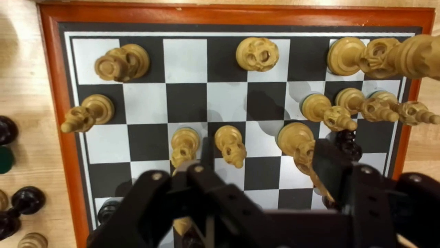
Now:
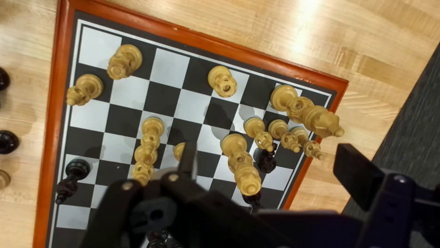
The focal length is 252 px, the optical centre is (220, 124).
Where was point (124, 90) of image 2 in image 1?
[140, 104]
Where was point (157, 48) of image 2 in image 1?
[164, 39]
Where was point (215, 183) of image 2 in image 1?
[283, 195]
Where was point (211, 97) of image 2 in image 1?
[248, 83]
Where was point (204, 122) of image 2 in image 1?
[247, 119]
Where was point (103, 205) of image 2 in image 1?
on the gripper
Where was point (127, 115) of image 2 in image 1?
[151, 133]
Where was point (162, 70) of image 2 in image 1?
[176, 65]
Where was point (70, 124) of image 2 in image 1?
[89, 162]
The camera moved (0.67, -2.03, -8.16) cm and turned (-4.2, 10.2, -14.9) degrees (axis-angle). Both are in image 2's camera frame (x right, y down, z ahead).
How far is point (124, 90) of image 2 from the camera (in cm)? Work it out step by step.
In image 1: (140, 104)
Lens distortion: small
Corrected for the turn = (140, 104) rotated by (4.2, -10.2, 14.9) degrees = (98, 55)
Shift in y = 55 − 90 = -35 px
Pixels from centre = 55 − 124 = -69 px
Depth = (focal length × move down − pixels from centre × move ahead) ÷ shift = (252 × (-2.03) − (-69) × (-8.16)) ÷ (-35) = (-511.56 − 563.04) ÷ (-35) = -1074.6 ÷ (-35) = 30.7 cm
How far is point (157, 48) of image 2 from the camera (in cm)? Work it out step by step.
In image 1: (164, 39)
Lens distortion: small
Corrected for the turn = (164, 39) rotated by (4.2, -10.2, 14.9) degrees = (141, -6)
Shift in y = -6 − 48 = -54 px
Pixels from centre = -6 − 124 = -130 px
Depth = (focal length × move down − pixels from centre × move ahead) ÷ shift = (252 × (-2.03) − (-130) × (-8.16)) ÷ (-54) = (-511.56 − 1060.8) ÷ (-54) = -1572.36 ÷ (-54) = 29.1 cm
